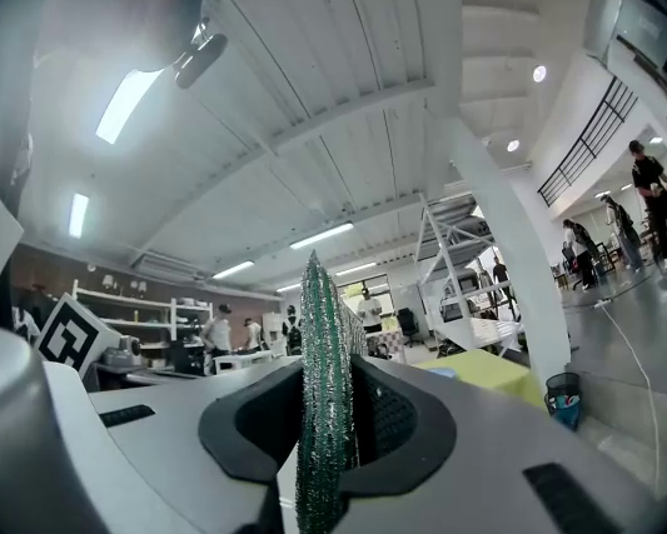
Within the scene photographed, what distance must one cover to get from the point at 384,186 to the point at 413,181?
49.3 centimetres

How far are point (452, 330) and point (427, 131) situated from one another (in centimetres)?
253.3

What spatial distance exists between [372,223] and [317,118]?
260.5cm

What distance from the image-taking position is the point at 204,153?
1632 mm

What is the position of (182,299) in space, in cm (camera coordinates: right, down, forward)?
(-338.8, 74.3, 352.2)

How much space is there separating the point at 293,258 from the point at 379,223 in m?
2.328

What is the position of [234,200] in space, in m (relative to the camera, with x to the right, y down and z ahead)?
(-1.433, -0.963, 2.462)

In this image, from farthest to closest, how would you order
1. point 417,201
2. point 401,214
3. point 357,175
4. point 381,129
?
point 401,214 → point 417,201 → point 357,175 → point 381,129

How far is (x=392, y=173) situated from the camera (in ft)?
8.313

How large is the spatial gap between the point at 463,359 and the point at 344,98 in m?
2.289

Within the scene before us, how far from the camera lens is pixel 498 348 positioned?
1565 mm

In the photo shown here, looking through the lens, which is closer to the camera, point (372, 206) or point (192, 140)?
point (192, 140)

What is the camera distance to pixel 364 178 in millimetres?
2572

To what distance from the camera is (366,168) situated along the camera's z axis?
2.388 meters

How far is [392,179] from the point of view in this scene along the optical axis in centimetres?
265.7

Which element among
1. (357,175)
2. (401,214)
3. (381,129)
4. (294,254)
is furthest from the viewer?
(294,254)

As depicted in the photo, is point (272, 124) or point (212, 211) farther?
point (212, 211)

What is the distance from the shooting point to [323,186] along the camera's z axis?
260.4cm

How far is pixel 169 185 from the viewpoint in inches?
72.75

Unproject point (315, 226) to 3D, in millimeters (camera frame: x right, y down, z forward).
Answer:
(-336, -774, 3579)

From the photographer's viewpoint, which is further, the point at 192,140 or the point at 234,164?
the point at 234,164

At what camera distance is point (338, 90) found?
52.81 inches

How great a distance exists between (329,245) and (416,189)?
92.21 inches
